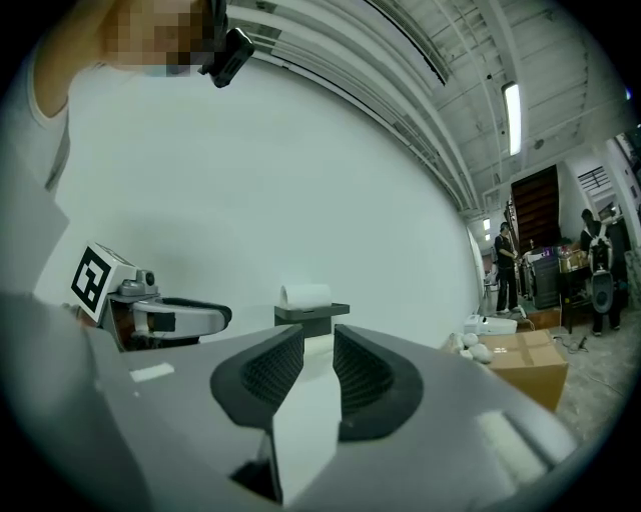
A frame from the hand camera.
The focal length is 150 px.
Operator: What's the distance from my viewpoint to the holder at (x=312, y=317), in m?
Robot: Maybe 0.300 m.
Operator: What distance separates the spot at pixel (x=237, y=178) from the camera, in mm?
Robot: 340 mm, roughly.
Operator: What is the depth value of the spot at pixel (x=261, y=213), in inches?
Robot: The depth is 14.1 in.
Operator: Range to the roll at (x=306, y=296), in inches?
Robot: Somewhere near 12.5 in.
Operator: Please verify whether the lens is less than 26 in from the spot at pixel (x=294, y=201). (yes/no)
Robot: yes
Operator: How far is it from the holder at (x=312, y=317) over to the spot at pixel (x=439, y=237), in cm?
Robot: 116.6 cm or so.
